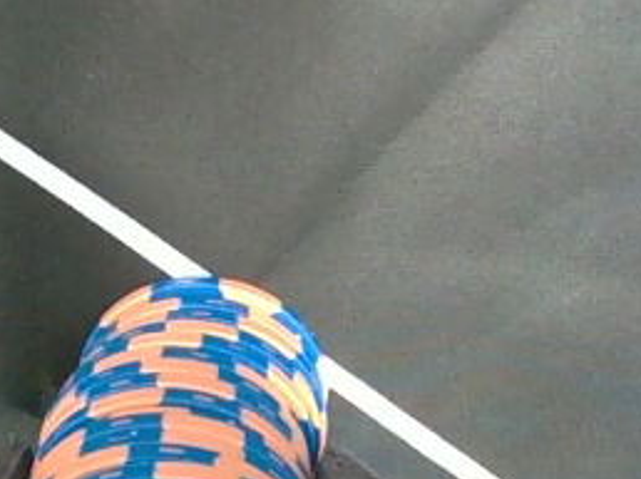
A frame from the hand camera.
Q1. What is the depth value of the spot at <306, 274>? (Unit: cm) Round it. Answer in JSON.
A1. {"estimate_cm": 15}

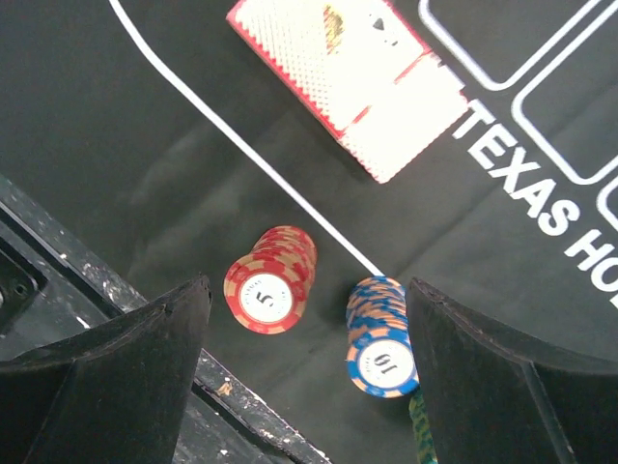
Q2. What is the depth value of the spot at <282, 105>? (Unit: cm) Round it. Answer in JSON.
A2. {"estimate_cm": 23}

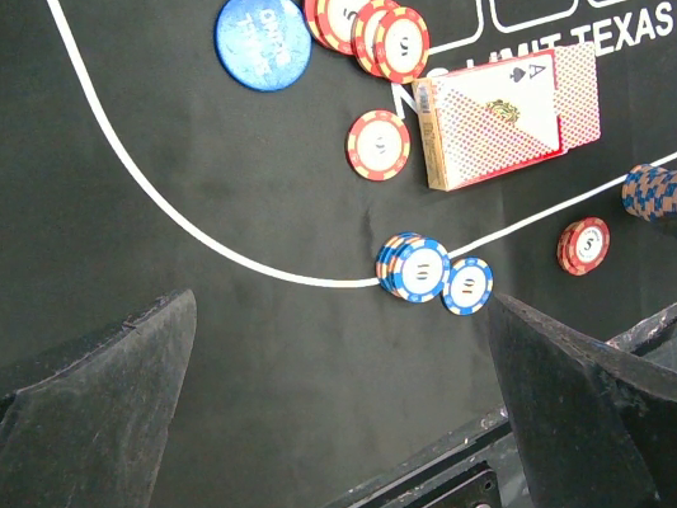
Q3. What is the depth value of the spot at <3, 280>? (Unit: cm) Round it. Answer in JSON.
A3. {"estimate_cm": 23}

